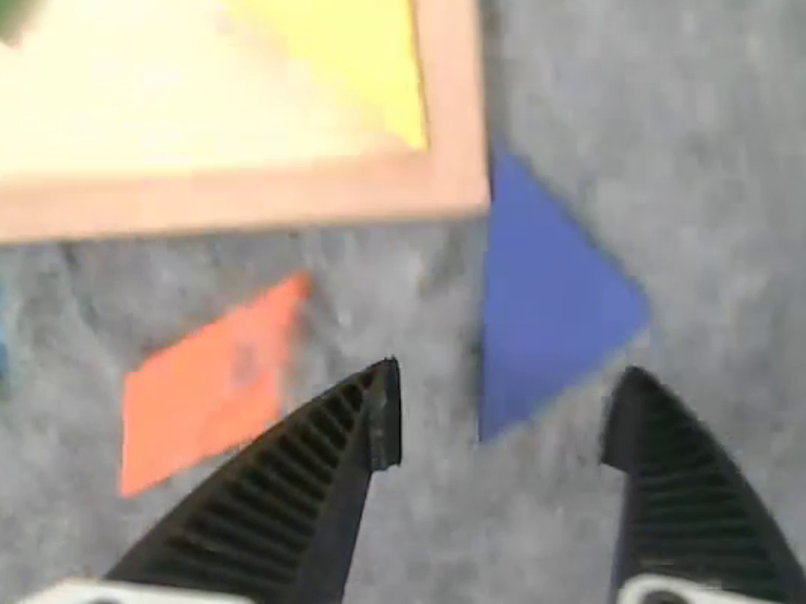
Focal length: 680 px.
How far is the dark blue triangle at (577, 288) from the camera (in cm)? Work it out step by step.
True size ≈ 3.3 cm
Edges: (484, 284), (641, 292)
Apparent size = √((641 − 484)² + (292 − 284)²) = 157 px
Distance = focal length × true size ÷ apparent size = 680 × 3.3 ÷ 157 = 14.3 cm
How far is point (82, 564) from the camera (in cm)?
18.4
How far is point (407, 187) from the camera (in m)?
0.130
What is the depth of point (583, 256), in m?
0.139
